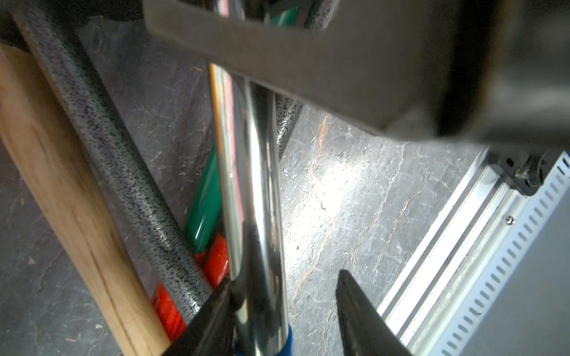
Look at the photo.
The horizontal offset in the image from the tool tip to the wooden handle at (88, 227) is 12 cm to the left.
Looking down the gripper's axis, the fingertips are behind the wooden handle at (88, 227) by 3 cm.
